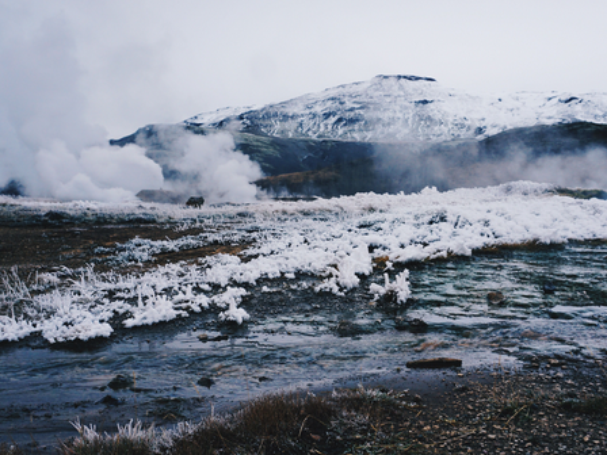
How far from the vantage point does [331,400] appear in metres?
4.44

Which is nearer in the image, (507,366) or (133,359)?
(507,366)

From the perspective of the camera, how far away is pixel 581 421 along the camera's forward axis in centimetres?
362

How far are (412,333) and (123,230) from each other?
18722mm

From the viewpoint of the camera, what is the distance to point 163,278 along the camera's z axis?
10.2 metres

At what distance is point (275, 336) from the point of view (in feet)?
22.8

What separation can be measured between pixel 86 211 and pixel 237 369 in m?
28.5

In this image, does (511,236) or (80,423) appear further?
(511,236)

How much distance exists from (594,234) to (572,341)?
11.1 m

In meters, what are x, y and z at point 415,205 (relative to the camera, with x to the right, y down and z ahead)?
(8.02, -1.58, 27.33)

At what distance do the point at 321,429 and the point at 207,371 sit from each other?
8.07 feet

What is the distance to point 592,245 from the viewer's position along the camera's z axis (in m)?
13.3

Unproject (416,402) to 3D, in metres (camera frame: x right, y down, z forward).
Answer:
(1.30, 2.00, 4.38)

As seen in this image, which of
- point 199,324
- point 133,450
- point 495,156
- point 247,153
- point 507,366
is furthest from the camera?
point 247,153

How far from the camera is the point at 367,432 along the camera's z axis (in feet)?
12.4

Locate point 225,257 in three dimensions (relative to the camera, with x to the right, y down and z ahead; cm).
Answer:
(-234, 94, 1220)

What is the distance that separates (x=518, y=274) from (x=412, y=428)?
7.94m

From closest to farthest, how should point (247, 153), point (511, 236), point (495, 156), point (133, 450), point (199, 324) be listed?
1. point (133, 450)
2. point (199, 324)
3. point (511, 236)
4. point (495, 156)
5. point (247, 153)

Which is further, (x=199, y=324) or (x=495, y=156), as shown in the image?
(x=495, y=156)

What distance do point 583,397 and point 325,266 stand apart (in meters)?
7.47

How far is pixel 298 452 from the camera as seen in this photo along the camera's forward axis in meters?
3.58

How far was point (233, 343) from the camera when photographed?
676cm

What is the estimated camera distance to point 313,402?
412cm
